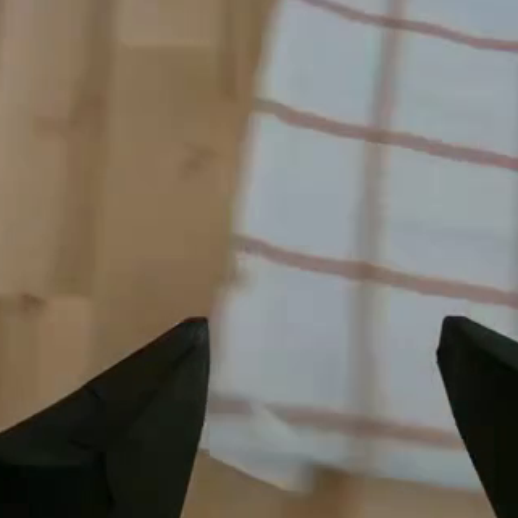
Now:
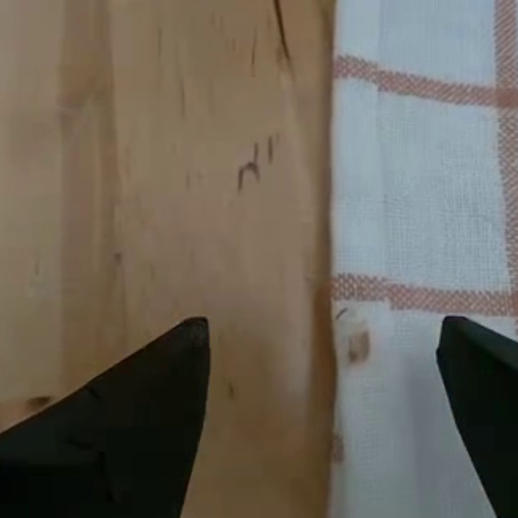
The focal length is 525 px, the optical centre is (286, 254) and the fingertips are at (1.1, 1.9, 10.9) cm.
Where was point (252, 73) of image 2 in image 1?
[203, 99]
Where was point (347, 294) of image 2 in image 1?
[242, 249]
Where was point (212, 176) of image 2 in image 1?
[167, 165]
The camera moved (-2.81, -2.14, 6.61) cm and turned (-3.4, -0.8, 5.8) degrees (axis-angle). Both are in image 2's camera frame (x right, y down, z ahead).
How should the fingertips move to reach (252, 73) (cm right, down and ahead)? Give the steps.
Match in image 1: (203, 99)
Lens distortion: small
Corrected for the turn = (203, 99) rotated by (3.4, 0.8, -5.8) degrees = (192, 74)
Parallax in x = 192 - 252 = -60 px
Pixels from centre = 192 - 286 = -94 px
Depth = (focal length * move right - pixels from centre * move ahead) / parallax = (525 * (-2.81) - (-94) * 6.61) / (-60) = (-1475.25 - (-621.34)) / (-60) = -853.91 / (-60) = 14.2 cm
Right of the camera = (x - centre x) * depth / focal length = (252 - 286) * 14.2 / 525 = -0.9 cm
Down from the camera = (y - centre y) * depth / focal length = (73 - 254) * 14.2 / 525 = -4.9 cm
From the fingertips = (right, down, depth) - fingertips = (-0.9, -4.9, 14.2) - (1.1, 1.9, 10.9) = (-2.0, -6.8, 3.3) cm
Would closing now pinch that exact spot? no
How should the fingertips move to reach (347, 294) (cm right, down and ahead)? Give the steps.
Match in image 1: (242, 249)
Lens distortion: small
Corrected for the turn = (242, 249) rotated by (3.4, 0.8, -5.8) degrees = (247, 222)
Parallax in x = 247 - 347 = -100 px
Pixels from centre = 247 - 286 = -39 px
Depth = (focal length * move right - pixels from centre * move ahead) / parallax = (525 * (-2.81) - (-39) * 6.61) / (-100) = (-1475.25 - (-257.79)) / (-100) = -1217.46 / (-100) = 12.2 cm
Right of the camera = (x - centre x) * depth / focal length = (347 - 286) * 12.2 / 525 = 1.4 cm
Down from the camera = (y - centre y) * depth / focal length = (294 - 254) * 12.2 / 525 = 0.9 cm
From the fingertips = (right, down, depth) - fingertips = (1.4, 0.9, 12.2) - (1.1, 1.9, 10.9) = (0.3, -1.0, 1.3) cm
Would closing now pinch that exact spot? no
